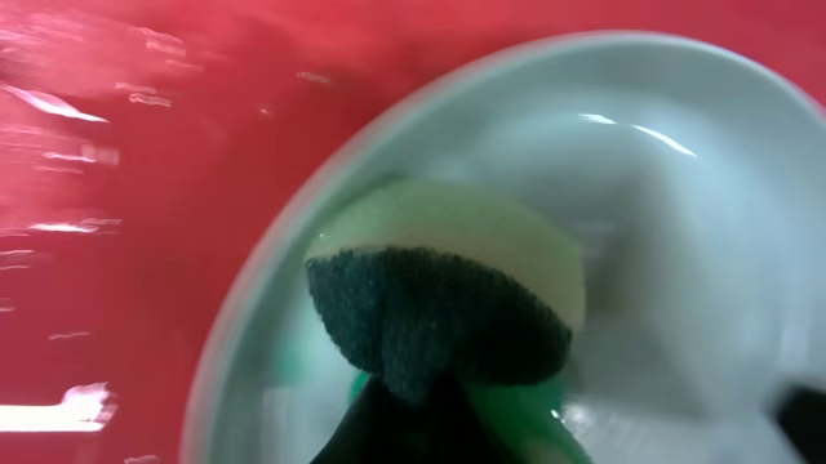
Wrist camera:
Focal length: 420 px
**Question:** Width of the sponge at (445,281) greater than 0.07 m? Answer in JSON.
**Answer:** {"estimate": false}

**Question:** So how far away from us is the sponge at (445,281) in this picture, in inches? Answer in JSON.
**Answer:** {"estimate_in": 3.5}

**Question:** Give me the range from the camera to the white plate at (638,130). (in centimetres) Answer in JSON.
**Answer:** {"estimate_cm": 10.4}

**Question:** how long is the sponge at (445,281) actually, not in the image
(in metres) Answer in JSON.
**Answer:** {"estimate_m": 0.067}

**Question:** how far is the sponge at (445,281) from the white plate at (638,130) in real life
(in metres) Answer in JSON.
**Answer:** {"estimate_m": 0.063}

